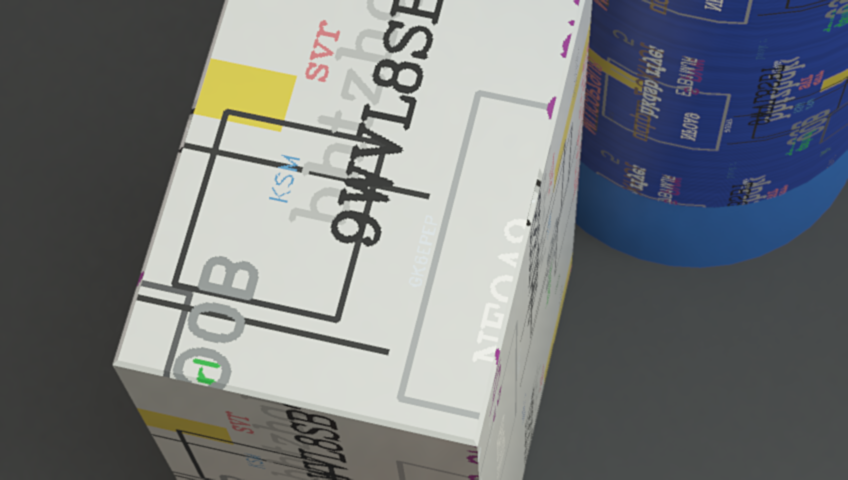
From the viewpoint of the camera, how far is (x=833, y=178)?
1.675 feet

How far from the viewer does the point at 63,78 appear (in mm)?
557

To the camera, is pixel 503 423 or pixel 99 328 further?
pixel 99 328

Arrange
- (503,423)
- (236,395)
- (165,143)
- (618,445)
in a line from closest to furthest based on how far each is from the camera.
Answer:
(236,395) < (503,423) < (618,445) < (165,143)

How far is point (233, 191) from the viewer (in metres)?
0.37

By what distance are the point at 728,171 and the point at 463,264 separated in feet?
0.42

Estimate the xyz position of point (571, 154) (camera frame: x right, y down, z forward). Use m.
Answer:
(0.030, -0.018, 0.435)

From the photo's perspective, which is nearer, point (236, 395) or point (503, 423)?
point (236, 395)

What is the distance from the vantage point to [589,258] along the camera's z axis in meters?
0.53

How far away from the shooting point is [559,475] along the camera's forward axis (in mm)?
512

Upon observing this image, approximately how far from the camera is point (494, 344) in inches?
14.00

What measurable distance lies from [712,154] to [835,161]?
0.149 feet

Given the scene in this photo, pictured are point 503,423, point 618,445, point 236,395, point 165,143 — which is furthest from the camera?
point 165,143

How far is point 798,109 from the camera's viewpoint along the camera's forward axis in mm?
448

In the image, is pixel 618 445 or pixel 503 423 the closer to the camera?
pixel 503 423

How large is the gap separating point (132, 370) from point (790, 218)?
211 millimetres

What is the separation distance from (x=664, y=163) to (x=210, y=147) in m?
0.14

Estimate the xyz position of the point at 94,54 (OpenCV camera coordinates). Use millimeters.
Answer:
(-87, -49, 559)

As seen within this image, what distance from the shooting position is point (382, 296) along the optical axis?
36.0 centimetres

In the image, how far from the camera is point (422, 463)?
369 millimetres

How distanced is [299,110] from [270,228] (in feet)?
0.07

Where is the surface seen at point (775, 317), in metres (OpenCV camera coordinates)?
(0.087, 0.019, 0.525)

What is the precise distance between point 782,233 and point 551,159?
157 millimetres
